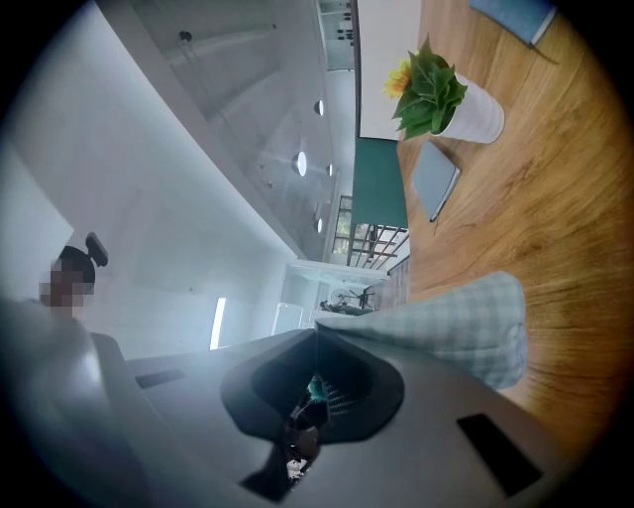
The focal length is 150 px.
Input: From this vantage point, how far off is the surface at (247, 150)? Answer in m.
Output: approx. 2.520 meters
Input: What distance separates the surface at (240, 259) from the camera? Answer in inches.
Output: approx. 119.7 inches
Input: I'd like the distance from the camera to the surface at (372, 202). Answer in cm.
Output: approx. 100.2 centimeters
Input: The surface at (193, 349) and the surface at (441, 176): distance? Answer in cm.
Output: approx. 356.7 centimeters
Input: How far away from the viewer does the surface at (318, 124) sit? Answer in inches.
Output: approx. 161.3 inches
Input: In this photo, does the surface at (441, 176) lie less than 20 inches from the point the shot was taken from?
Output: yes
